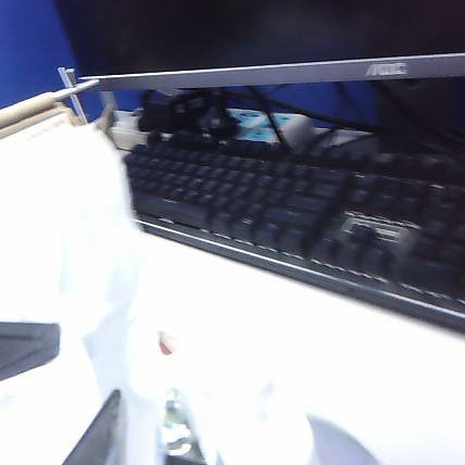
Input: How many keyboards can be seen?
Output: Just one
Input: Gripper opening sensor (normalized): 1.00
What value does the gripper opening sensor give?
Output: The gripper opening sensor reads 1.00.
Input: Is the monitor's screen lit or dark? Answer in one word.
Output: Dark
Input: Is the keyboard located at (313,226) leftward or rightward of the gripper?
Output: Right
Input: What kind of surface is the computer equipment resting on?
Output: It is resting on a bright white tabletop.
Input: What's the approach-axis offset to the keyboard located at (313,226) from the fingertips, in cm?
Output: Approx. 25 centimeters
